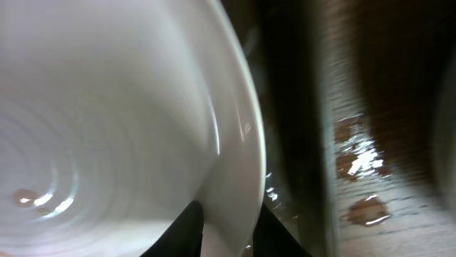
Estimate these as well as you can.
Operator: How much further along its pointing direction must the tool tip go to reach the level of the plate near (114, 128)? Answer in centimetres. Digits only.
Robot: 0.6
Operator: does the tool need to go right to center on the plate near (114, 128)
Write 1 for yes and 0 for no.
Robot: 0
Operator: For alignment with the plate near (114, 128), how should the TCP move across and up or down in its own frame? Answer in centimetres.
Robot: left 4.2; up 3.5
